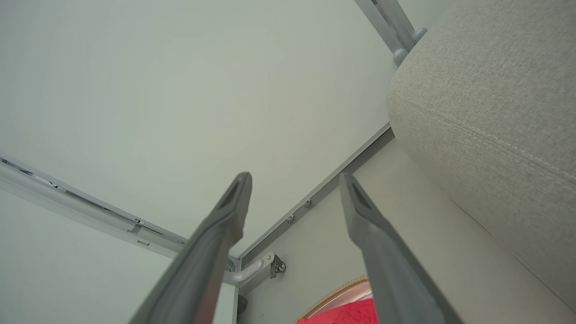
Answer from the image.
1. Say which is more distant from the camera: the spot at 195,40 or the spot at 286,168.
the spot at 286,168
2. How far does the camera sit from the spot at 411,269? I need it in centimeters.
about 6.2 cm
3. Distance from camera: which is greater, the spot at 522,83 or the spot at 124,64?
the spot at 124,64
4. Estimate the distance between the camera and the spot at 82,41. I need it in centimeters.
about 49.6 cm
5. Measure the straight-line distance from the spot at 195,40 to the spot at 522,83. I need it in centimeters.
about 60.3 cm
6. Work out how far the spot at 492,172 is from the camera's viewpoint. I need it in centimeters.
about 20.4 cm
